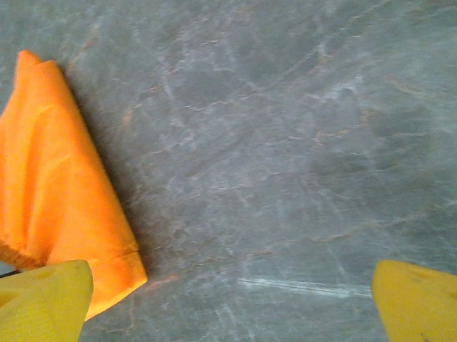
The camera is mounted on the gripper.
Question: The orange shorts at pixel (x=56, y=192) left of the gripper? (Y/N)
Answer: Y

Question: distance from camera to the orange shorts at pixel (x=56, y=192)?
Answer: approx. 28.7cm

